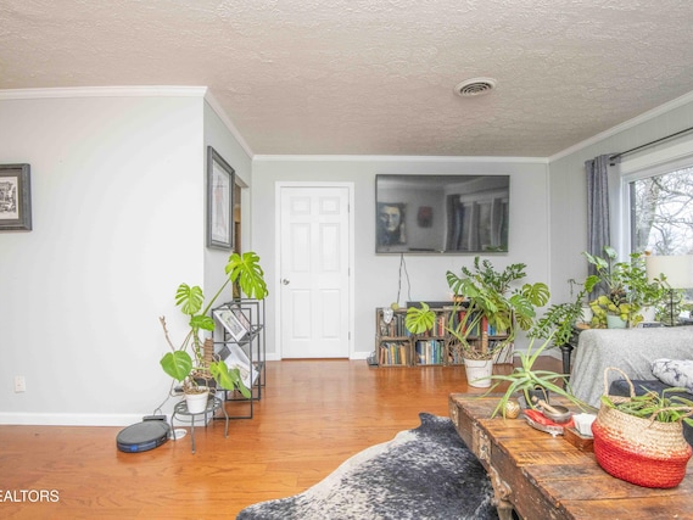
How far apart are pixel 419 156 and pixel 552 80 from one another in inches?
68.9

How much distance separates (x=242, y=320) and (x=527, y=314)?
244cm

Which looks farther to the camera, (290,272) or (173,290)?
(290,272)

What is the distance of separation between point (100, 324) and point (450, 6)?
2.87 meters

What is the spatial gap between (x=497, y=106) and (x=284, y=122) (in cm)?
176

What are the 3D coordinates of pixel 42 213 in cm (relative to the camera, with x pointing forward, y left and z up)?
(240, 216, 33)

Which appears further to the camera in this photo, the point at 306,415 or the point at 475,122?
the point at 475,122

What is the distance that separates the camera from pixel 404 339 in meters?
3.79

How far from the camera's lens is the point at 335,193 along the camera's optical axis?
4061 mm

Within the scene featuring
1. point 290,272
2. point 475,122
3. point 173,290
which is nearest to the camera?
point 173,290

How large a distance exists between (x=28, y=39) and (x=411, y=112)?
246cm

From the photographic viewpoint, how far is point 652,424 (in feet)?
3.15

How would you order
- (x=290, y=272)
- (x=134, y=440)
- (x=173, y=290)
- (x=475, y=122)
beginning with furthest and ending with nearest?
(x=290, y=272) > (x=475, y=122) > (x=173, y=290) > (x=134, y=440)

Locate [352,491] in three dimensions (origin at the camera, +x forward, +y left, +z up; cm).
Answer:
(162, -3, -109)

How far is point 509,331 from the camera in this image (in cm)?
385

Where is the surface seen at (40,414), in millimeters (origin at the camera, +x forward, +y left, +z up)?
(2376, 2147, -1086)

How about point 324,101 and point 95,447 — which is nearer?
point 95,447

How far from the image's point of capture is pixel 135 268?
2.42 meters

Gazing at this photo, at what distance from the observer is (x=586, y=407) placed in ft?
4.64

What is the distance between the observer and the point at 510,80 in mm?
2374

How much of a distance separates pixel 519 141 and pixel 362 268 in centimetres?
212

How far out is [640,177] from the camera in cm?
316

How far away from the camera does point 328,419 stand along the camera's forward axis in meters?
2.47
